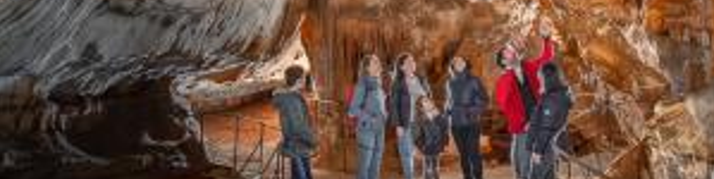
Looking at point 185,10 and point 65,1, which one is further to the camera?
point 185,10

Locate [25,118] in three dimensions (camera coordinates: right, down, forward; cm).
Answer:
(-348, 30, 1008)

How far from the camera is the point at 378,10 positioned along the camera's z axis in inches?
442

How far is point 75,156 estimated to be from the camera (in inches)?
403

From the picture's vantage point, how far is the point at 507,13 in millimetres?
11706

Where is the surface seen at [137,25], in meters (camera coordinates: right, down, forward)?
(-1.93, -0.58, 8.29)

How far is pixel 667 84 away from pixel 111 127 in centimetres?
756

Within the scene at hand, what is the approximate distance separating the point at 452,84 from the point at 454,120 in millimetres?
277

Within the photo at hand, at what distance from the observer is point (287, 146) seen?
561cm

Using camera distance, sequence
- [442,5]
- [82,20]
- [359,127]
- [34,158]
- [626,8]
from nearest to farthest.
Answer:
[359,127] → [82,20] → [34,158] → [442,5] → [626,8]

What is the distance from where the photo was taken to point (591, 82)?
1219 centimetres

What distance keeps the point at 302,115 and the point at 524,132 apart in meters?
1.52

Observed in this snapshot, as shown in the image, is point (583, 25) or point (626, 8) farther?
point (626, 8)

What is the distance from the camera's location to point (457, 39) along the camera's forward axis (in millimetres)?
11612

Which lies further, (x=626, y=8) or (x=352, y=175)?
(x=626, y=8)

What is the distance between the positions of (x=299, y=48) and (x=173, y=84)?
2.05m

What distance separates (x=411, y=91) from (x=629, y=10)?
1089 cm

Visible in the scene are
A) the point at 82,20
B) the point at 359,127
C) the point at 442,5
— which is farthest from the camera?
the point at 442,5

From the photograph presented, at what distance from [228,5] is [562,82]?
446 centimetres

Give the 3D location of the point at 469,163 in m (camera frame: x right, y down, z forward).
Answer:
(0.85, 0.56, 6.61)

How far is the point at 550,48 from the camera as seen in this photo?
5858 mm

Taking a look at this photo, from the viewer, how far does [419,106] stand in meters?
6.91

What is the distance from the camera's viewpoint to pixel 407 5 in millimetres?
11300
